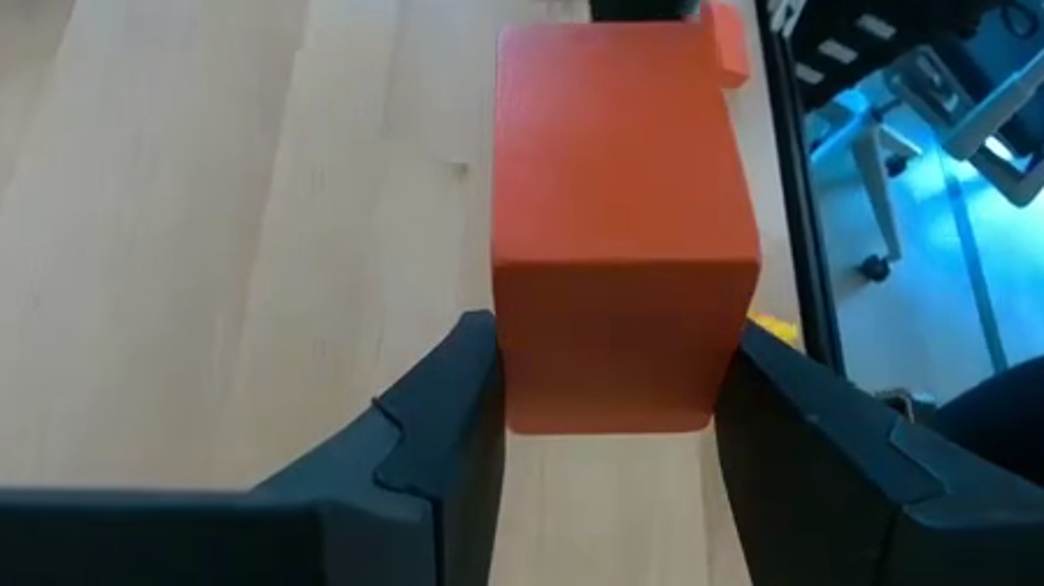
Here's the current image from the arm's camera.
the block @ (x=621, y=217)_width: 3.0 centimeters.
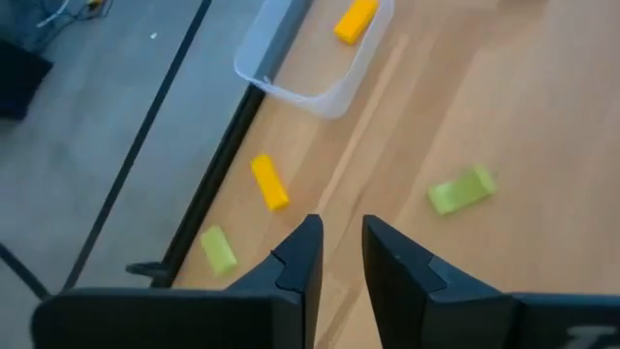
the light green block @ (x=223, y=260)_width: 3.3 centimeters.
